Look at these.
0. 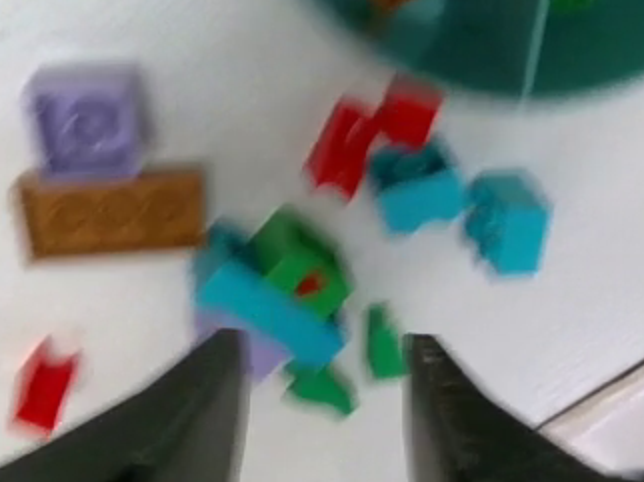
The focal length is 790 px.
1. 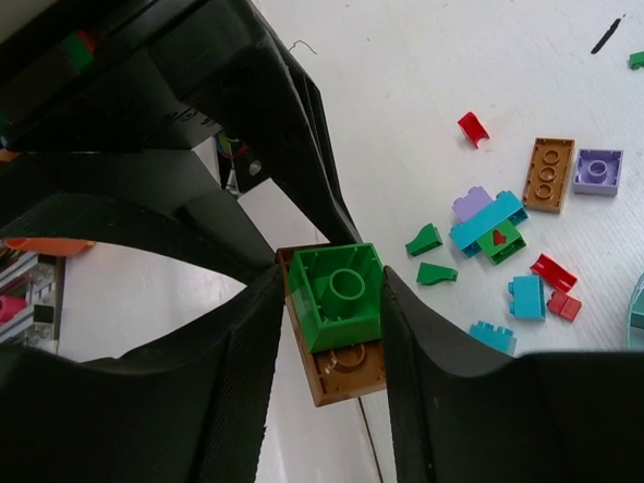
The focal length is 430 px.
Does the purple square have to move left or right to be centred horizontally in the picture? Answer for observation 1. Left
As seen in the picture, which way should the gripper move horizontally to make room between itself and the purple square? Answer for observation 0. Right
